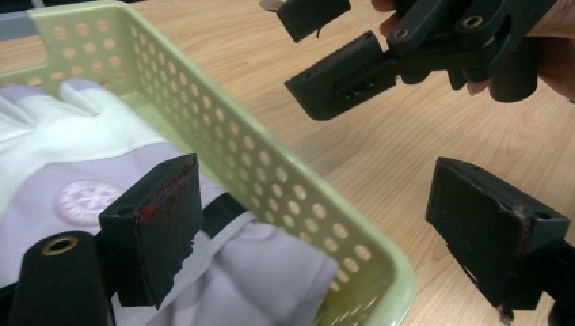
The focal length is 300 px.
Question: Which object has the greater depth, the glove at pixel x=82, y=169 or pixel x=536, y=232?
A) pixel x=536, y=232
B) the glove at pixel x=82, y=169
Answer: B

